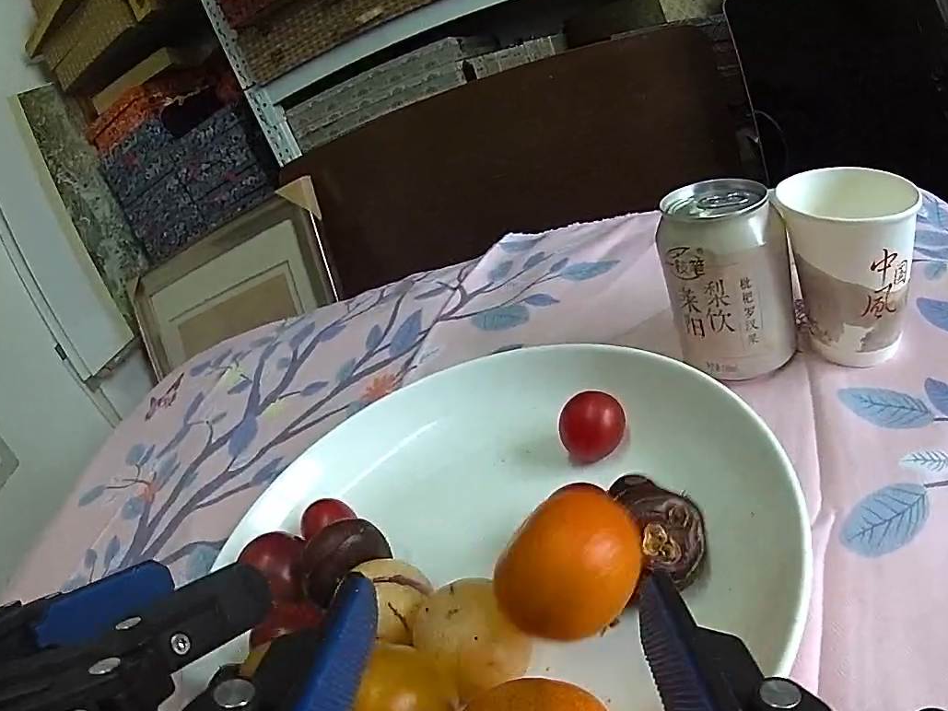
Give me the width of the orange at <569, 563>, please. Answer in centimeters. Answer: 4
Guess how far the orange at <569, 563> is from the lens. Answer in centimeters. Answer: 16
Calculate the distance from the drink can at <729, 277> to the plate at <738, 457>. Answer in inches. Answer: 3
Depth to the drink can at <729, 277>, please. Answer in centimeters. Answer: 23
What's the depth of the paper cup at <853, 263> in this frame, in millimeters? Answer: 203
